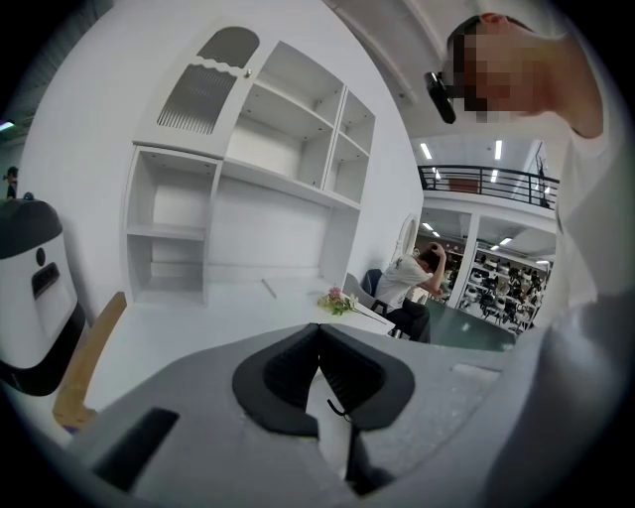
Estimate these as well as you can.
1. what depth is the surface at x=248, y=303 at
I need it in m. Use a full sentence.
The distance from the camera to the surface at x=248, y=303 is 0.584 m.
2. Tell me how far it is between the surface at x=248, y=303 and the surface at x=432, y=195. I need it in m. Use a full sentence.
Measured point to point, the surface at x=248, y=303 and the surface at x=432, y=195 are 4.698 m apart.
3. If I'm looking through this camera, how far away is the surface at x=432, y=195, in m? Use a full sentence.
The picture puts the surface at x=432, y=195 at a depth of 3.338 m.
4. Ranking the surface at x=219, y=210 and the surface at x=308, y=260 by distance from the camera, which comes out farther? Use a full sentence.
Looking at the surface at x=219, y=210 and the surface at x=308, y=260, the one further back is the surface at x=308, y=260.
